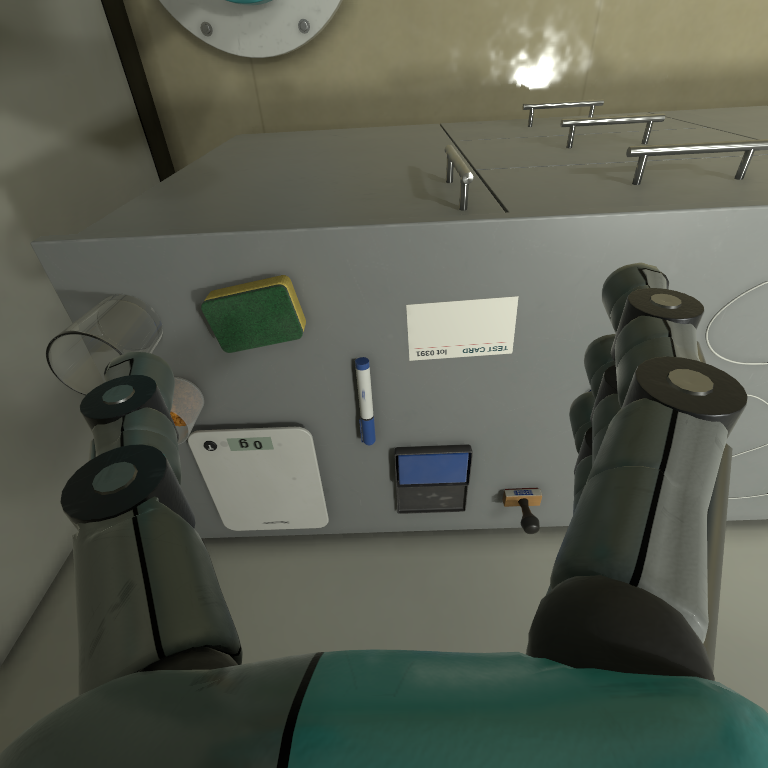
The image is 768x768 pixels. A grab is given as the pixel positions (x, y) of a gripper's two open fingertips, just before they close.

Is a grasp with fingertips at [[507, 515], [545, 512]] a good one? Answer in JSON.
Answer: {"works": true}

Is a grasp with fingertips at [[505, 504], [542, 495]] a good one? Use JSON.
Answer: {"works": false, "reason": "misses"}

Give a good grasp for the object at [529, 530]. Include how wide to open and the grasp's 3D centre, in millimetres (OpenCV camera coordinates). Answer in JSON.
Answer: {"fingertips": [[509, 517], [545, 509]], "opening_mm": 53, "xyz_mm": [214, 194, 667]}

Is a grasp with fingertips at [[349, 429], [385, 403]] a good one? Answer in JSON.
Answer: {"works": true}

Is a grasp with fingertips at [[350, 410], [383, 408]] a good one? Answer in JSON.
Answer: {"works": true}

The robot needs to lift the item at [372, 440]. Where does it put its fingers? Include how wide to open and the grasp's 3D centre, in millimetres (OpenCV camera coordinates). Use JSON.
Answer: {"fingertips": [[351, 401], [380, 400]], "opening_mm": 37, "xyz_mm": [-23, 22, 581]}

